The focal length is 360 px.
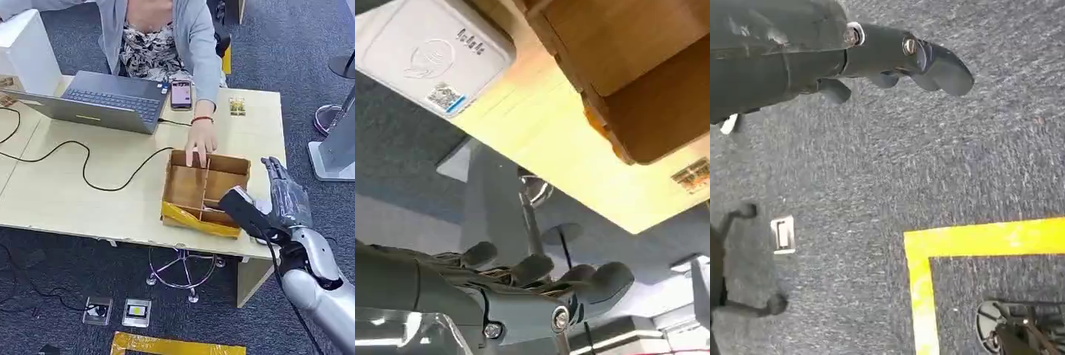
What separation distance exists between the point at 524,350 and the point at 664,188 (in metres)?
0.738

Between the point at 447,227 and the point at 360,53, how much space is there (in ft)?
5.959

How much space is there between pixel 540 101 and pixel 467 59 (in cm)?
10.5

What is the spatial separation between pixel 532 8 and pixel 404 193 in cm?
160.1

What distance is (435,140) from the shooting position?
1401 mm

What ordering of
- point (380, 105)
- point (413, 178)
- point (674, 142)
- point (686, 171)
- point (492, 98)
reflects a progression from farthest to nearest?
point (413, 178), point (380, 105), point (686, 171), point (492, 98), point (674, 142)

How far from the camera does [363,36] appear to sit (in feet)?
0.756

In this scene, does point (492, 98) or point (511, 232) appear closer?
point (492, 98)

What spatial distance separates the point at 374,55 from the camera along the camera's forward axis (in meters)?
0.242

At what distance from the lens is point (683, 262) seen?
333.6 cm

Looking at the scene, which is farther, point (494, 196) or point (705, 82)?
point (494, 196)

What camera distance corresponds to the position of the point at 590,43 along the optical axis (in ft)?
0.765

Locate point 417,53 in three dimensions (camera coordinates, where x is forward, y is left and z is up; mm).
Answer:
(248, 80, 86)

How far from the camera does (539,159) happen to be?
1.384 feet

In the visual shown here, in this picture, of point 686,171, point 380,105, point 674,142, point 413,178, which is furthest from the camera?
point 413,178

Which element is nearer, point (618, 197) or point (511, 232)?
point (618, 197)

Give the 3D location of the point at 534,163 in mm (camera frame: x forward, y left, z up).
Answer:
(425, -2, 16)

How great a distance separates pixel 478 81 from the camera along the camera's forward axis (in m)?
0.279

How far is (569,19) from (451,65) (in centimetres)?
9.3

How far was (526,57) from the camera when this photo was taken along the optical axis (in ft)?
0.997

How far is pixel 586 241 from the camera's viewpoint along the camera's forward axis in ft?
8.220

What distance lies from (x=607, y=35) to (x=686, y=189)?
1.319 ft

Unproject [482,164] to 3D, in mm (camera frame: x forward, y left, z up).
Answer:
(1373, 191, 50)
